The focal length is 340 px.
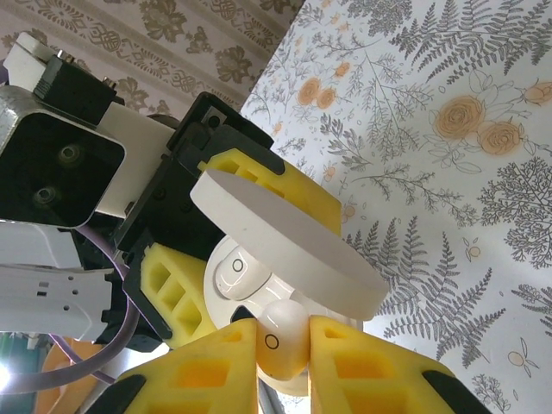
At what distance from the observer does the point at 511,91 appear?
0.858 ft

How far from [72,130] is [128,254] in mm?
60

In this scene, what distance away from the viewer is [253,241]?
0.241ft

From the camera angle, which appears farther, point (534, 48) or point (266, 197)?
point (534, 48)

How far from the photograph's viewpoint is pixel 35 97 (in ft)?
0.375

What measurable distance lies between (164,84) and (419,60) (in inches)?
17.01

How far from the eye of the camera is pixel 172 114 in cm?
62.2

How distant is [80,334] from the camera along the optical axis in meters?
0.353

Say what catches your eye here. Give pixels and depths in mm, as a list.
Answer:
- seated earbud [235, 269]: 109 mm

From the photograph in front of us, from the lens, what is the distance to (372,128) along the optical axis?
356 mm

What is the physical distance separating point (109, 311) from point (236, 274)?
0.320m

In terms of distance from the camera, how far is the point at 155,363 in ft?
0.222

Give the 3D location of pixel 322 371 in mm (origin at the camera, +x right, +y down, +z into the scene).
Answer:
(8, 31, 64)

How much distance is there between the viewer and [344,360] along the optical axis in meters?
0.071

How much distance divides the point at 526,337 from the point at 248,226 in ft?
0.758

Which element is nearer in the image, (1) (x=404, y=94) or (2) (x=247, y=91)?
(1) (x=404, y=94)

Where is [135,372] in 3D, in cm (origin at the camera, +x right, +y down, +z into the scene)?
(-2.8, 3.2, 6.5)

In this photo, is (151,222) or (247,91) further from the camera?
(247,91)
